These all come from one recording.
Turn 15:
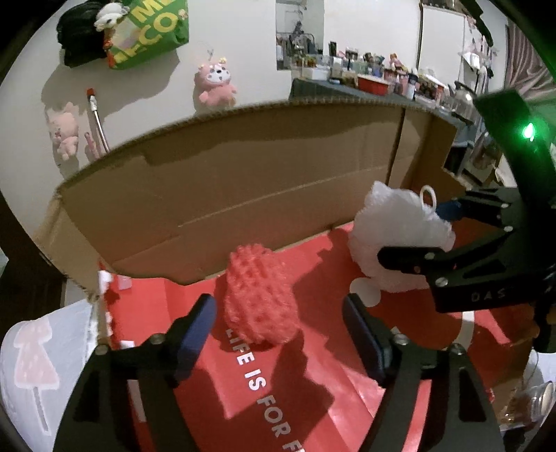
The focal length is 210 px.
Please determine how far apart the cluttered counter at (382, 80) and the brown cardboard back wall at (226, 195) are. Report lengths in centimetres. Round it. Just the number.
109
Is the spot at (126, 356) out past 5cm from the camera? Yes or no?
Yes.
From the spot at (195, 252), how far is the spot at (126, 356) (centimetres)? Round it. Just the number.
13
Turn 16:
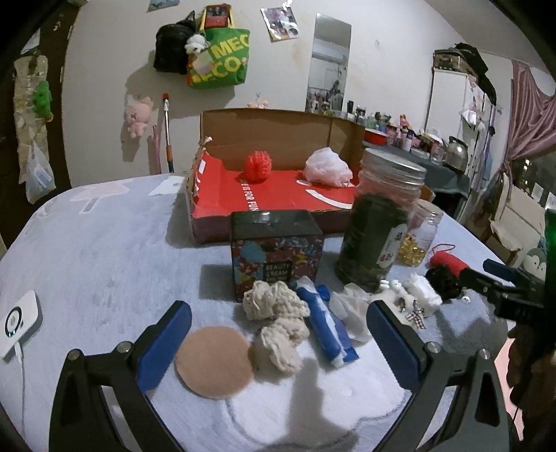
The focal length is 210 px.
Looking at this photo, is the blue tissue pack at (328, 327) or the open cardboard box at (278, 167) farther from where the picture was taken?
open cardboard box
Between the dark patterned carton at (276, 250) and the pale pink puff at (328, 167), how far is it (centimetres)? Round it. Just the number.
29
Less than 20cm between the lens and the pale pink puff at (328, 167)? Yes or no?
No.
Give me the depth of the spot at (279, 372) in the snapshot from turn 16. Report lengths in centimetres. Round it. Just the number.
12
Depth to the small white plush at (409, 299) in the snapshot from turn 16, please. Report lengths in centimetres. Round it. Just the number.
17
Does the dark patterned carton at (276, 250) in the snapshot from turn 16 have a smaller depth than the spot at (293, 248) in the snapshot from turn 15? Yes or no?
Yes.
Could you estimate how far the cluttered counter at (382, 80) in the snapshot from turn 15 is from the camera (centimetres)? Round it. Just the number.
73
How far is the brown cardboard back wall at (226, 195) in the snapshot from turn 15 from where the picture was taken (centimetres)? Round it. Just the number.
16
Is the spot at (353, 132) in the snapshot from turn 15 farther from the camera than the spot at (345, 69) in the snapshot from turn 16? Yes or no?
No.
